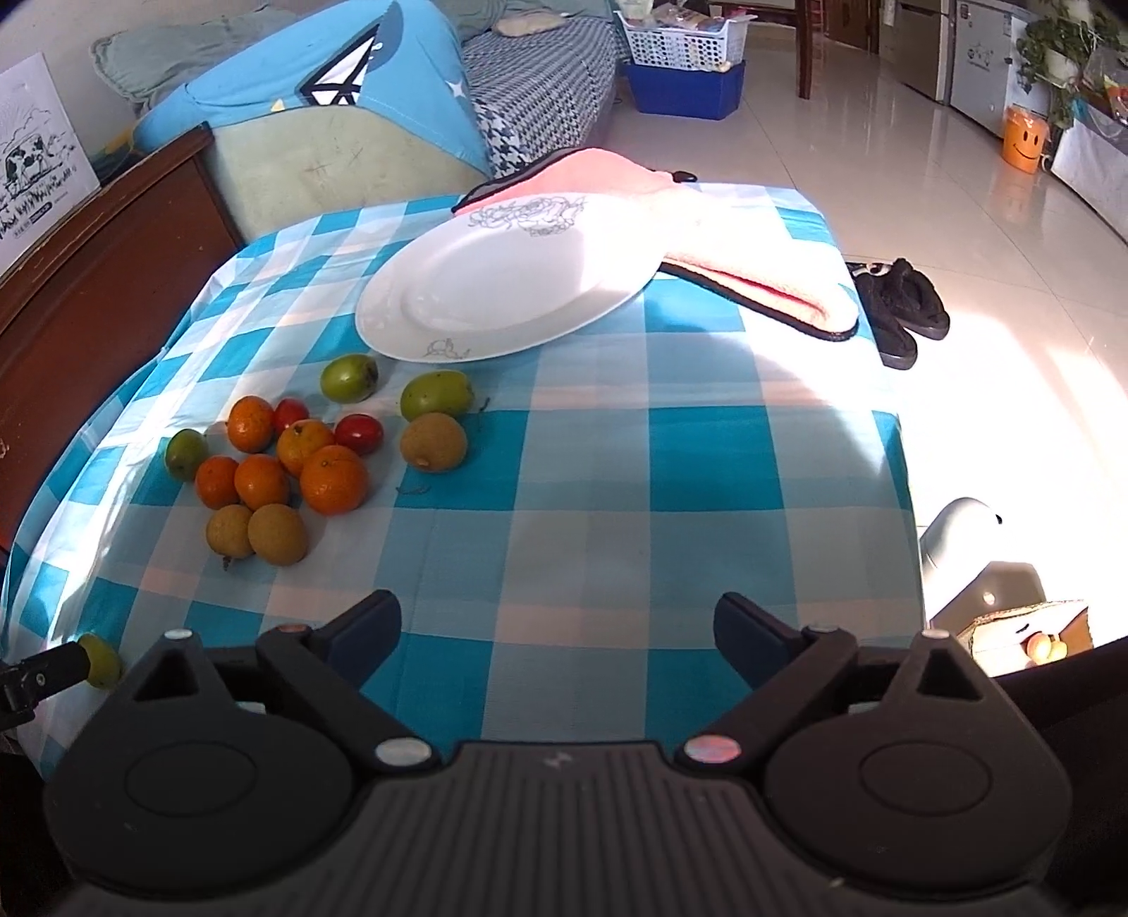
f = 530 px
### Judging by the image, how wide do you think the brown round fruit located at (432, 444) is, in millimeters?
Approximately 31 millimeters.

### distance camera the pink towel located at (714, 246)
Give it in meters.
Estimated at 0.282 meters.

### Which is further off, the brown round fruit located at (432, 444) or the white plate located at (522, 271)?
It's the white plate.

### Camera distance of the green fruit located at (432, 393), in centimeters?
It's roughly 24.0 centimeters from the lens.

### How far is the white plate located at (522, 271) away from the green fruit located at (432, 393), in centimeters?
I get 13.3 centimeters.

